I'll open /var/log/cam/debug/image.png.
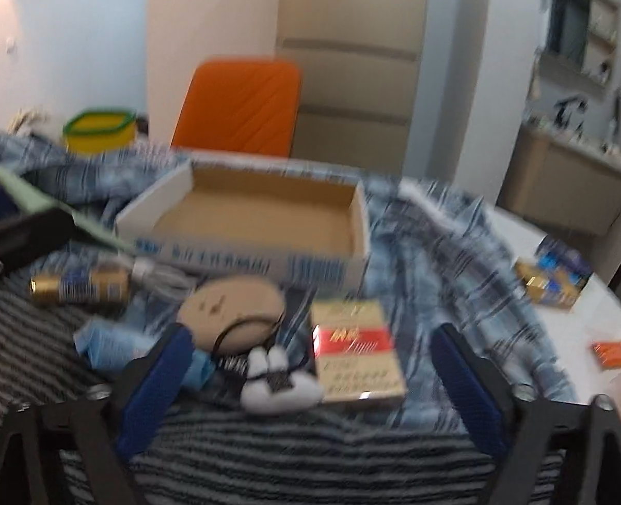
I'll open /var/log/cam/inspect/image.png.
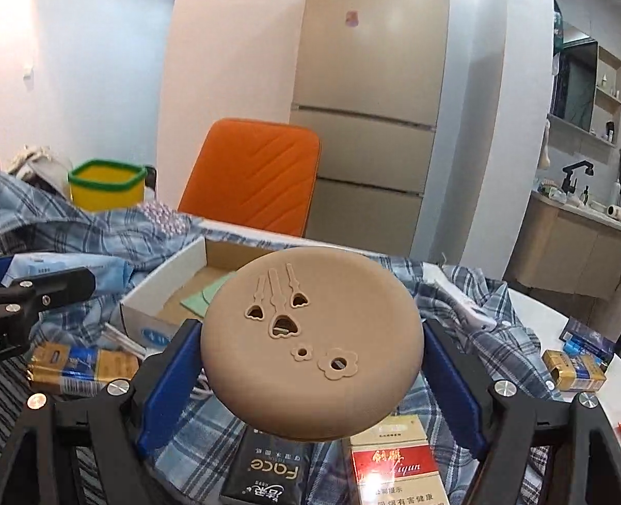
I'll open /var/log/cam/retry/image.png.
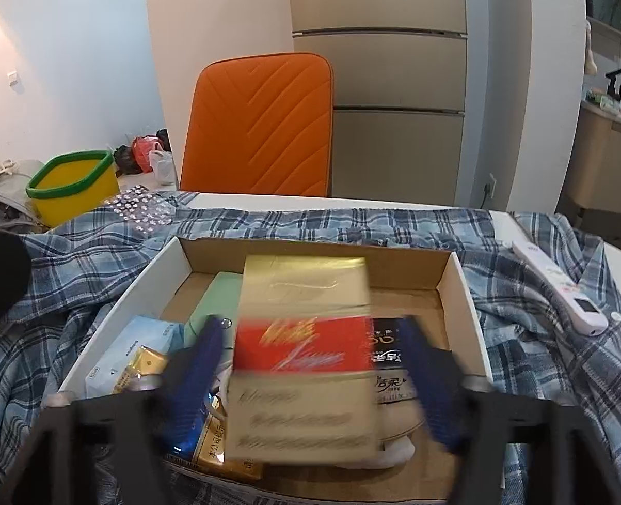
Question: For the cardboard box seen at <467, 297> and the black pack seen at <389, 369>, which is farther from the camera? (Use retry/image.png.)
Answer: The cardboard box

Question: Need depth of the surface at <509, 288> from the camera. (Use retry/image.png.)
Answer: About 23.0 centimeters

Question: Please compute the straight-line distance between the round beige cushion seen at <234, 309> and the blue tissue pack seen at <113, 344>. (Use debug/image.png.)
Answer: About 9.5 centimeters

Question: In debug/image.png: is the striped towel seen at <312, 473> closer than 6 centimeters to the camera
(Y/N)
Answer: N

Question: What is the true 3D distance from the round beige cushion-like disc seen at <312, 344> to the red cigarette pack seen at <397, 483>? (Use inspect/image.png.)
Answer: About 13.3 centimeters

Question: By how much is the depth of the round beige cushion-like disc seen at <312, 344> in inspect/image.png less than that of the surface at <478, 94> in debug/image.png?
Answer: 89.7 centimeters

